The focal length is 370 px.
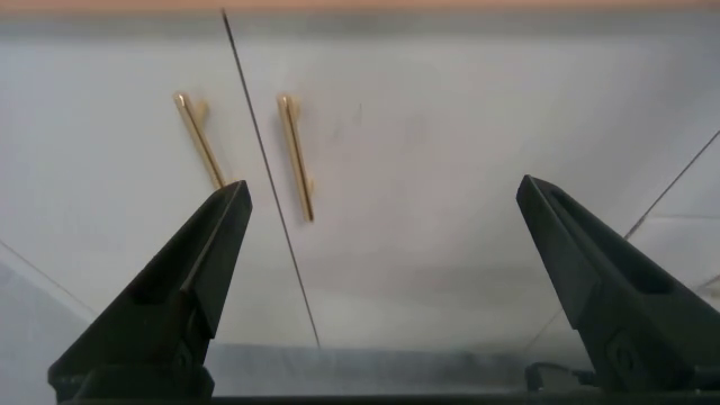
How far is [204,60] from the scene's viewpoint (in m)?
0.267

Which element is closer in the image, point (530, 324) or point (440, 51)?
point (440, 51)

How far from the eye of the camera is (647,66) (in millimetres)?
262

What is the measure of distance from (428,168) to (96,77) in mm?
286

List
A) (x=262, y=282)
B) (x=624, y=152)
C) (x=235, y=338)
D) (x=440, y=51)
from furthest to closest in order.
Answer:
1. (x=235, y=338)
2. (x=262, y=282)
3. (x=624, y=152)
4. (x=440, y=51)

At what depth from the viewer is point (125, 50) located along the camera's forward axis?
0.855 feet

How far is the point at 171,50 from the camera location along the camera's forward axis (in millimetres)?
261

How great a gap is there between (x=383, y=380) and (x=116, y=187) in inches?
27.28

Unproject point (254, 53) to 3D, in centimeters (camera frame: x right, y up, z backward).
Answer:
(-7.7, 11.0, -26.2)

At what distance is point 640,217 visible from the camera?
401mm

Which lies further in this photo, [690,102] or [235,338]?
[235,338]

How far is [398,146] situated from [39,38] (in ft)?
0.920

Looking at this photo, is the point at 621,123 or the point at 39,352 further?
the point at 39,352

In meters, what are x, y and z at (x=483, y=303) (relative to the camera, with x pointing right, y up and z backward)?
(0.195, -0.154, -0.581)

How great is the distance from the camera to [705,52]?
253 mm

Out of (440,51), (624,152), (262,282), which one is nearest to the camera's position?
(440,51)

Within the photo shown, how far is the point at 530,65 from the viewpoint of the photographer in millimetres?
264

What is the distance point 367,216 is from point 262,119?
161 millimetres

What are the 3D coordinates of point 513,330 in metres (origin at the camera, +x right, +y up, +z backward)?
(0.279, -0.226, -0.664)

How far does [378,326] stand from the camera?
2.204ft

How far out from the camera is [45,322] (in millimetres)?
614

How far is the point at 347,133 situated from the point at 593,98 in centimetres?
19.9

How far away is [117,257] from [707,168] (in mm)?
693
